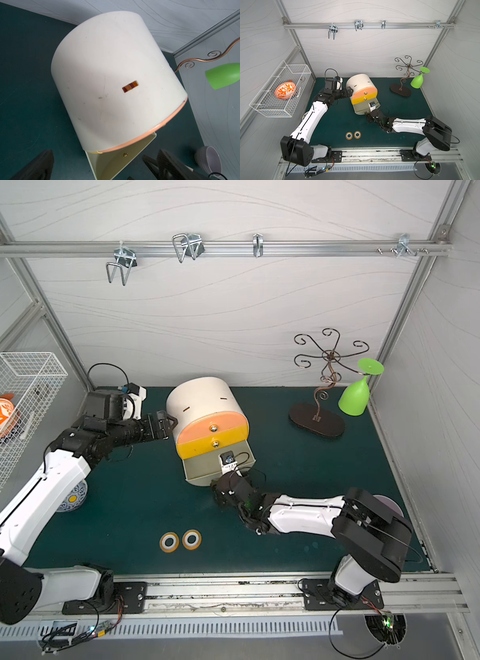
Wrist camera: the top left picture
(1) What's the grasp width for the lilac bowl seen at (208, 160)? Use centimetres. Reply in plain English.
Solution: I'd put it at 10.9 cm.
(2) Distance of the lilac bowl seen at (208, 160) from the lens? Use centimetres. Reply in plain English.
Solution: It's roughly 49.3 cm from the lens.
